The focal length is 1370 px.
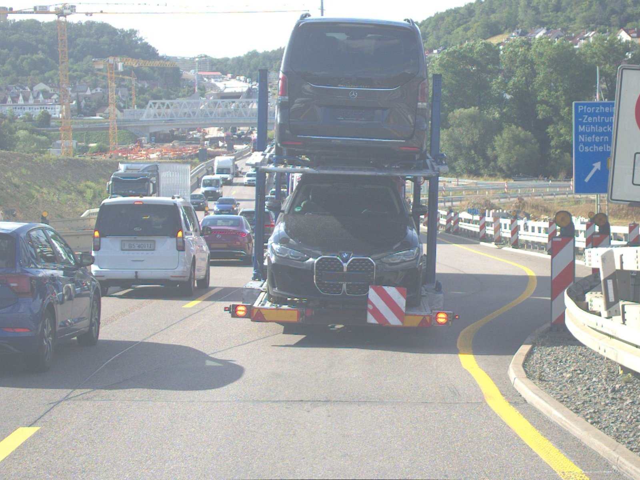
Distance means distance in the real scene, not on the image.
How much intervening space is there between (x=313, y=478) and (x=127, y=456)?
148 centimetres

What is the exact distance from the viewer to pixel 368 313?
17.0m

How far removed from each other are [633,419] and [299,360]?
208 inches

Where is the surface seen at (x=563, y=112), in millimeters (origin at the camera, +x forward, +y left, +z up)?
(15982, -2838, 1477)

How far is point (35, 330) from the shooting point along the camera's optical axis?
1240cm

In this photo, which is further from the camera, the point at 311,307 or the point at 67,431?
the point at 311,307

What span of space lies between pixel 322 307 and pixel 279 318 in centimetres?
159

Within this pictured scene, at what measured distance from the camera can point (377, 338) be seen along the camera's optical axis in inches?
687

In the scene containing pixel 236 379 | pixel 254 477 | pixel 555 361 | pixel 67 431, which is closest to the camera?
pixel 254 477

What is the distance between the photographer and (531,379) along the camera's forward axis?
12.4 metres

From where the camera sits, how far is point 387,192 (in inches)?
682

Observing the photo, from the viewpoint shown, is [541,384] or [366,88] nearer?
[541,384]

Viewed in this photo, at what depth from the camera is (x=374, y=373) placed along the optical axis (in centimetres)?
1350

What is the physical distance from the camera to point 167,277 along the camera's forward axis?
2410 cm

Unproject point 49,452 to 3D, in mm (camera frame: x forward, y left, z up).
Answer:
(8994, 1773, -1380)

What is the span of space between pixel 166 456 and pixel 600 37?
29.0ft

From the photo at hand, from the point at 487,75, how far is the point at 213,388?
5.75 metres

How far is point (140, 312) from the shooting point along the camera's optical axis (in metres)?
21.2

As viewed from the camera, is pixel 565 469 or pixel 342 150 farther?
pixel 342 150

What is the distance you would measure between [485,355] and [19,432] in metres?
6.89

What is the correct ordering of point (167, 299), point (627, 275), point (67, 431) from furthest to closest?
point (167, 299)
point (627, 275)
point (67, 431)

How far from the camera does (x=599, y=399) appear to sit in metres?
11.1

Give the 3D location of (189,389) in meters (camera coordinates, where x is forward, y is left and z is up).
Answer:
(12.30, 1.17, -1.33)
